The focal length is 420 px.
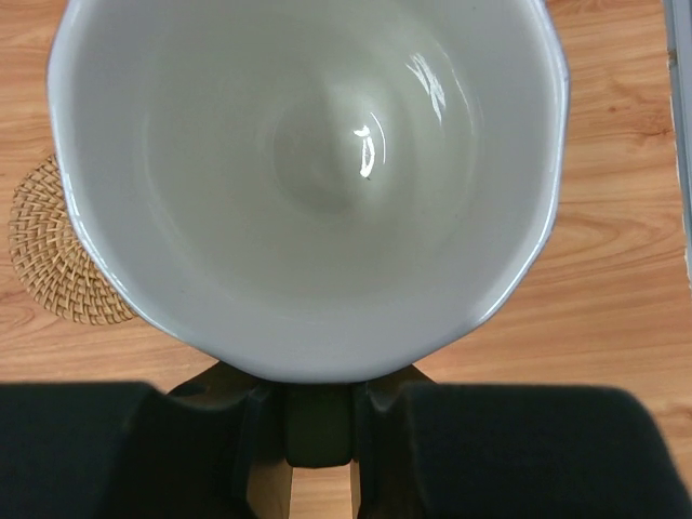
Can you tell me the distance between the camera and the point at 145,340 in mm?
237

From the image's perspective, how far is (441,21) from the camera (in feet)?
0.262

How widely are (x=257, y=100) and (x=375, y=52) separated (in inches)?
1.16

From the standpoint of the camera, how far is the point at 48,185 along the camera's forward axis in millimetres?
228

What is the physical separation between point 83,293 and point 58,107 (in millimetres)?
196

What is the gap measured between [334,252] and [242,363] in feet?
0.107

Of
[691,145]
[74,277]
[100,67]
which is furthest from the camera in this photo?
[691,145]

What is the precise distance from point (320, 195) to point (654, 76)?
24.1 cm

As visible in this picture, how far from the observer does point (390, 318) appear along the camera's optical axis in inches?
3.12

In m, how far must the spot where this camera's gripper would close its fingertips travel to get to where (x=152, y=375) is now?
0.143

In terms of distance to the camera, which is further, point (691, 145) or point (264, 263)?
point (691, 145)

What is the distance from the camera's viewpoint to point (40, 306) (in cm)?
23.6

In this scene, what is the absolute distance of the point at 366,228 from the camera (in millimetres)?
99

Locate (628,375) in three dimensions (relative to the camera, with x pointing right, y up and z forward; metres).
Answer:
(0.166, -0.069, 0.242)

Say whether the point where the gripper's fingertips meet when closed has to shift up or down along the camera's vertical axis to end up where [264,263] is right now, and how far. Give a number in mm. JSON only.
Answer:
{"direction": "up", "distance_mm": 18}

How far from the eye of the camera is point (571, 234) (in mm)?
239

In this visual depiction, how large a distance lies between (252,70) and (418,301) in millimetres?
63

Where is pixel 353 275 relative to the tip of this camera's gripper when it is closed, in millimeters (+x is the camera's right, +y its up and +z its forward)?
(9, 16, -61)

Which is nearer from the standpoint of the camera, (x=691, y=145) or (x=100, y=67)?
(x=100, y=67)

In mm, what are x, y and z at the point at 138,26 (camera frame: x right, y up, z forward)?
(-35, 39, 71)

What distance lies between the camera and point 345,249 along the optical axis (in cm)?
9.5

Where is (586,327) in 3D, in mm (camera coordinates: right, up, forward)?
(141, -41, 241)

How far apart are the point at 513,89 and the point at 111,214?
7.4 cm

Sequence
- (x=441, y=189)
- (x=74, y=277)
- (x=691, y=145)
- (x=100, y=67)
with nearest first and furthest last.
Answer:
1. (x=100, y=67)
2. (x=441, y=189)
3. (x=74, y=277)
4. (x=691, y=145)

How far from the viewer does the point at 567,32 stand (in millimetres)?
236

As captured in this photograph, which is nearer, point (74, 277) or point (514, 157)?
point (514, 157)

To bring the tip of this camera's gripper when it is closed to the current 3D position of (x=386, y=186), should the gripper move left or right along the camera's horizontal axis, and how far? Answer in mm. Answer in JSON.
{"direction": "right", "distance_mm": 17}
